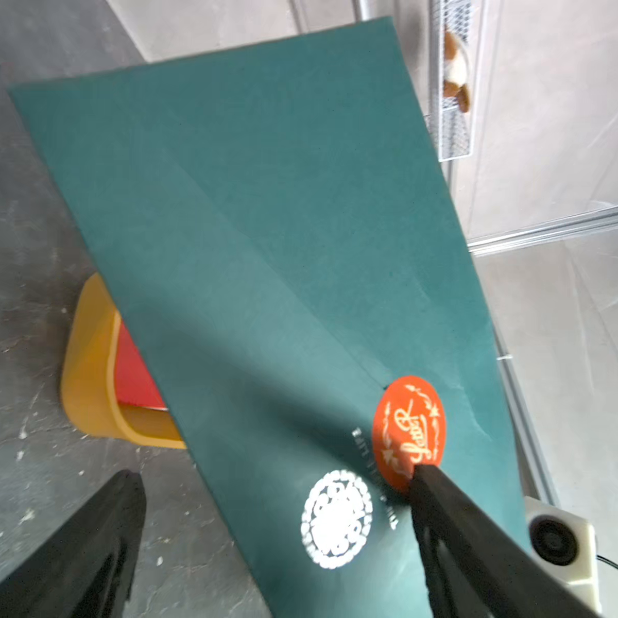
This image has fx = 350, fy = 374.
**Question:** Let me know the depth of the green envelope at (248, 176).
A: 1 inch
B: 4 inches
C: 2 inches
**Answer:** B

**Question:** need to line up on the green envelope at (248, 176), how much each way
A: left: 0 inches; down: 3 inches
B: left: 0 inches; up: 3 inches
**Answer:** B

